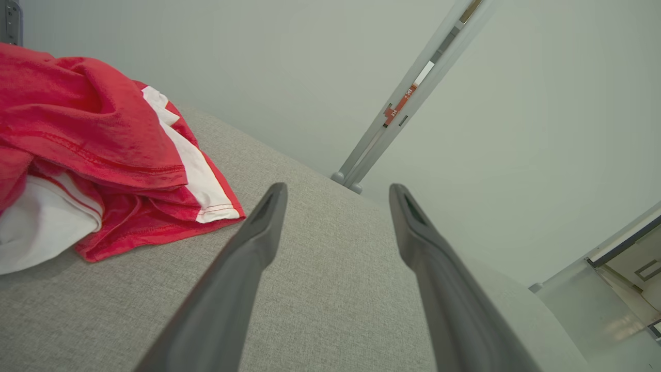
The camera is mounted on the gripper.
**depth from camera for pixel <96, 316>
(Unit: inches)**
~6.4 in

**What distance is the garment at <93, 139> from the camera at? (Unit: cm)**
~15.8 cm

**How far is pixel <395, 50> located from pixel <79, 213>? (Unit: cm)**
~67.0 cm

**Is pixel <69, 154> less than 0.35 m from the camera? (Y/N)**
Y

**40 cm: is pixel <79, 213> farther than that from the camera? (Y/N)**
N

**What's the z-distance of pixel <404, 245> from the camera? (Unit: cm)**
~8.6 cm

